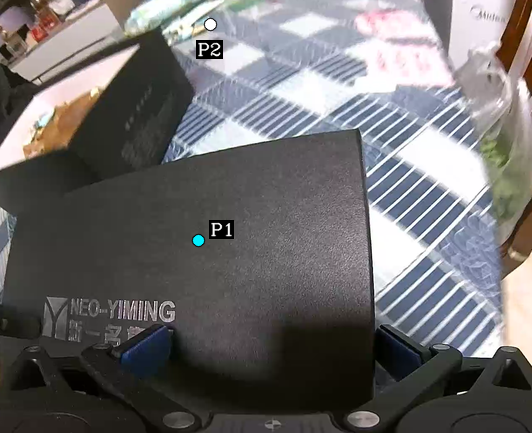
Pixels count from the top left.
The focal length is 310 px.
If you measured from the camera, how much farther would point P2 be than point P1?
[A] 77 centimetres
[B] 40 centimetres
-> B
